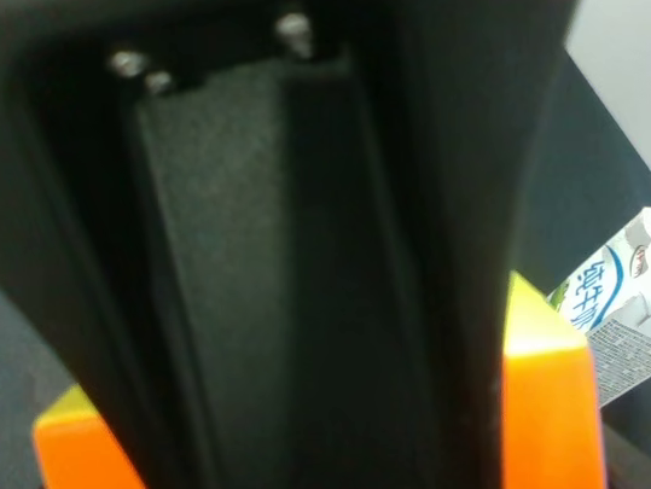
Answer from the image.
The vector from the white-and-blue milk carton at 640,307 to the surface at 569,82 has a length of 11.7 in.
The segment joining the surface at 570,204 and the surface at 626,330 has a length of 7.0 in.
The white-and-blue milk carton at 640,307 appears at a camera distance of 13.4 in.
